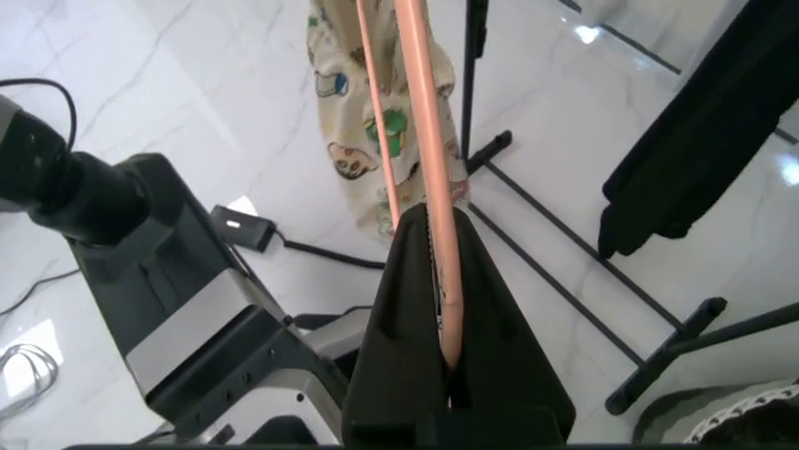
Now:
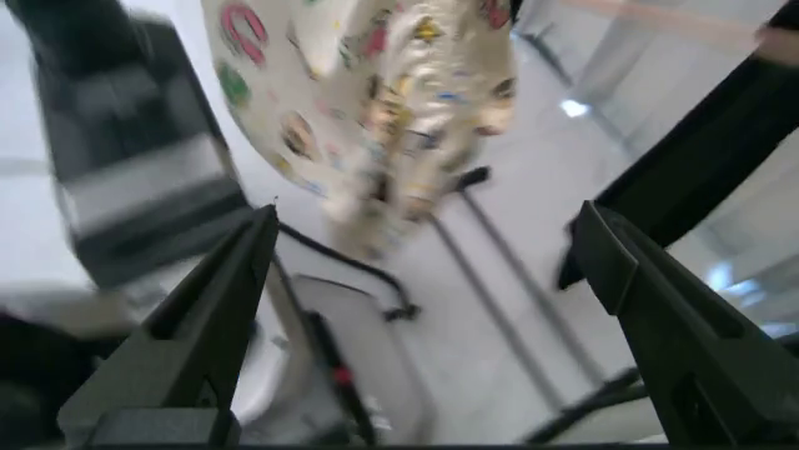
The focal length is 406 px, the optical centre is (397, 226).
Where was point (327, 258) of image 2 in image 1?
[376, 270]
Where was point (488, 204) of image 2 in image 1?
[517, 172]
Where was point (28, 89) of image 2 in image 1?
hidden
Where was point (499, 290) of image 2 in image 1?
[551, 256]
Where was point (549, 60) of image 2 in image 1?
out of view
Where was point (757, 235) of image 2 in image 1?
out of view
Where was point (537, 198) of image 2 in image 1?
[568, 147]
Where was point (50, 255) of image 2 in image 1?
hidden
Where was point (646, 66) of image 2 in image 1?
out of view
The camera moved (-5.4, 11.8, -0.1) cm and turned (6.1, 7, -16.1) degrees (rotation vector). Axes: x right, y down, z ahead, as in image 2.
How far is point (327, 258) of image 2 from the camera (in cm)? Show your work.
In image 1: (376, 270)
Lens distortion: small
Corrected for the turn = (376, 270) rotated by (-6.1, -7, 16.1) degrees = (308, 300)
Parallax in y = 300 - 258 = 42 px
Pixels from centre = 300 - 226 = 74 px
Depth = (focal length * move down - pixels from centre * move ahead) / parallax = (406 * 11.8 - 74 * (-0.1)) / 42 = (4790.8 - (-7.4)) / 42 = 4798.2 / 42 = 114.2 cm
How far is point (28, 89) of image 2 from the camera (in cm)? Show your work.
In image 1: hidden, so can't triangulate
Depth: about 133.2 cm
